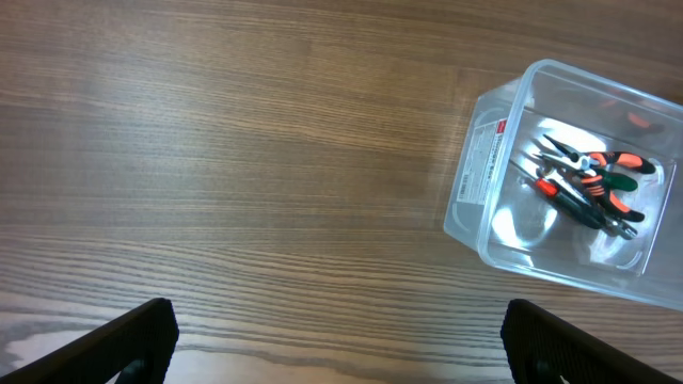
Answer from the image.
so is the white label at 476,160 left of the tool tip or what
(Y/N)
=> N.
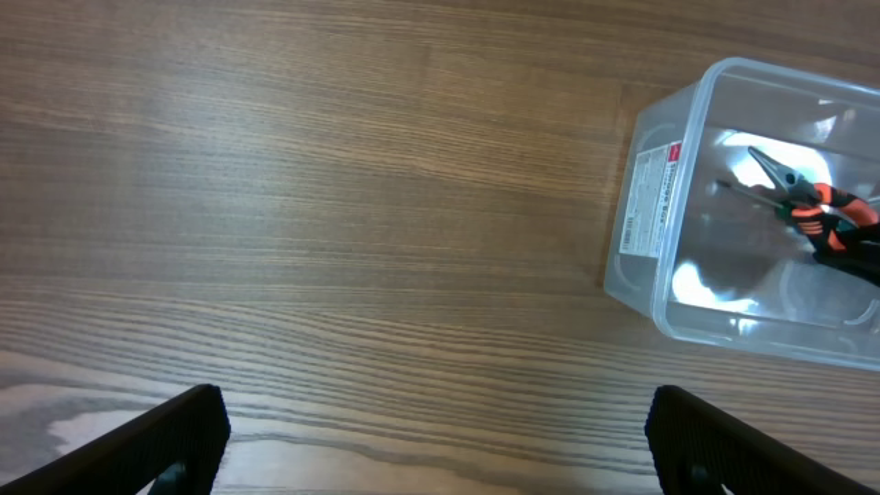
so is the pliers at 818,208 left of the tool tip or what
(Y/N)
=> N.
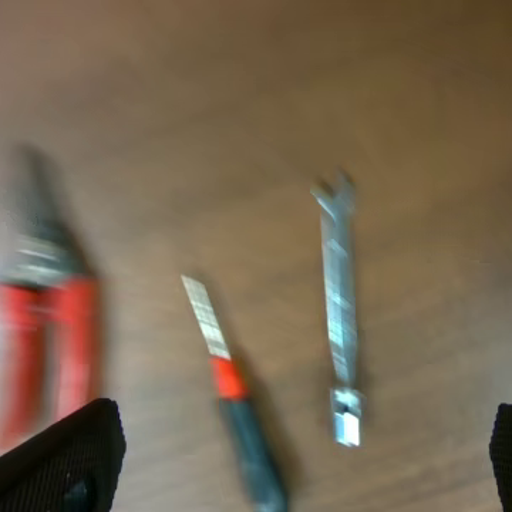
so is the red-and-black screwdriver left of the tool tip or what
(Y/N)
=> Y.
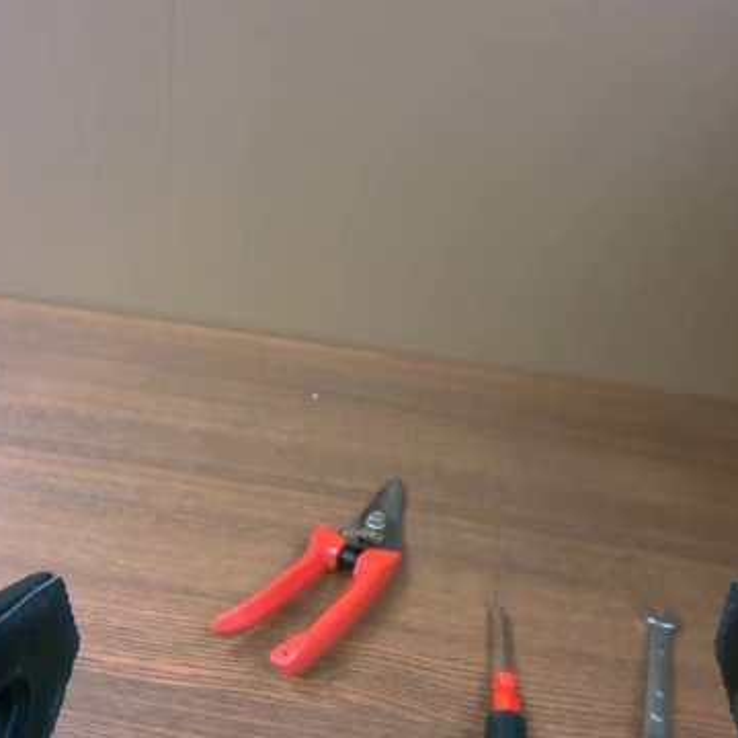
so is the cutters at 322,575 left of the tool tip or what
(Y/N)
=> Y.
